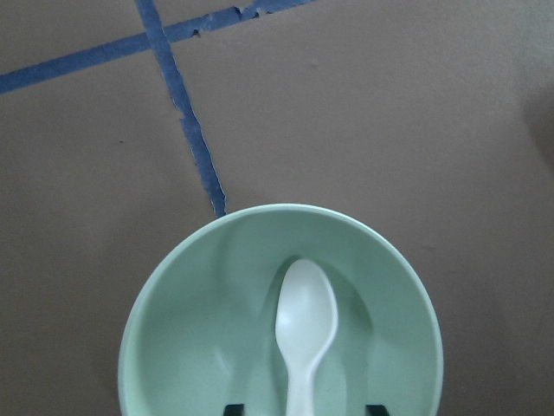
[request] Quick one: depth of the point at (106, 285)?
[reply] 21.1 cm.
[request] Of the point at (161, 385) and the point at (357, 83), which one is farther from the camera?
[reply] The point at (357, 83).
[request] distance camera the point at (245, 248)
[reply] 19.5 cm.
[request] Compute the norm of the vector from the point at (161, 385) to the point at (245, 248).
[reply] 7.3 cm.
